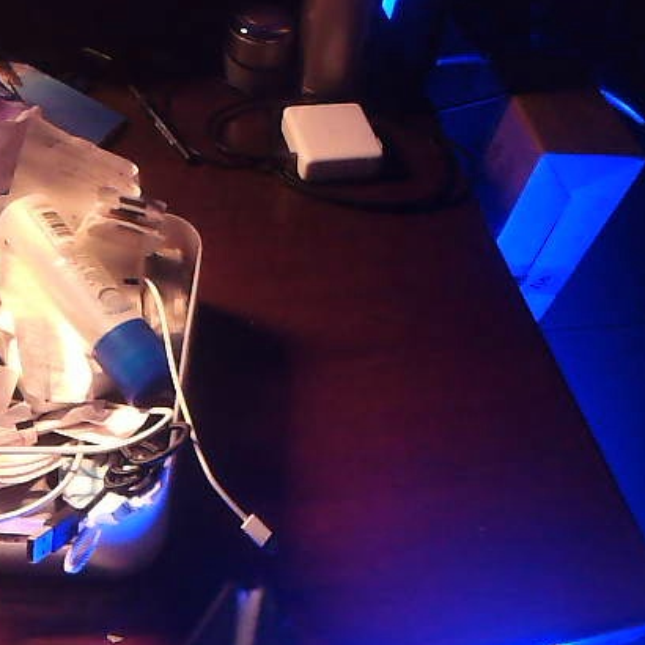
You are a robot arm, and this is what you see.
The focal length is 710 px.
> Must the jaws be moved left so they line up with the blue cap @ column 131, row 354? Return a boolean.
True
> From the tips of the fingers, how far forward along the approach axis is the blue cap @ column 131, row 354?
11.6in.
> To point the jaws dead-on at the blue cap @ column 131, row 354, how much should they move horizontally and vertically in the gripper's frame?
4.1in to the left and 5.9in down.
